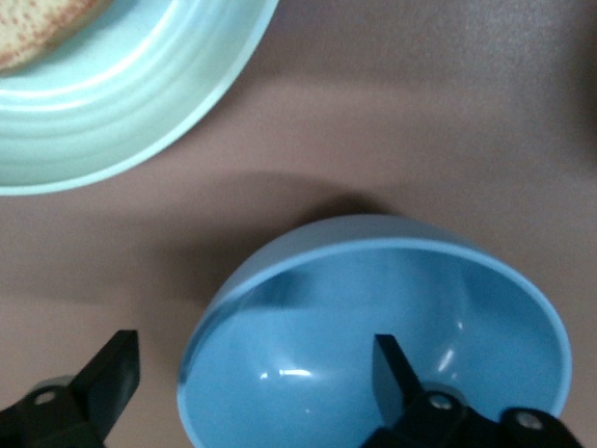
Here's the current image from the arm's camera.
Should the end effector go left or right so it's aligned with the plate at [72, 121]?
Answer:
Looks like left.
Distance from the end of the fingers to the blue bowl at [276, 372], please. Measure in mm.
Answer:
Estimated at 29 mm.
